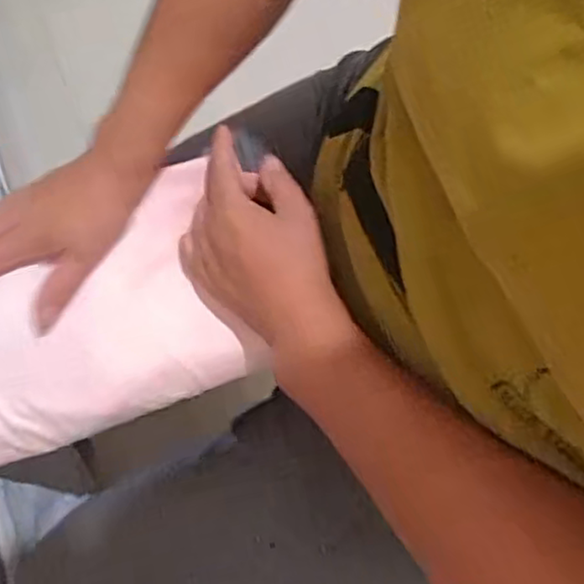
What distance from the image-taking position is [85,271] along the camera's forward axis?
43.5cm

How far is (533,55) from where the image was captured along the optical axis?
22.1 cm

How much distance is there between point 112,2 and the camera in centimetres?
111.3

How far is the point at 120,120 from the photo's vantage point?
399 mm

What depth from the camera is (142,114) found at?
392mm

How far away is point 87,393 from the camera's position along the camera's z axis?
0.45 m

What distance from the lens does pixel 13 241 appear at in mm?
433

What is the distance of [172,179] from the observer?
447 millimetres
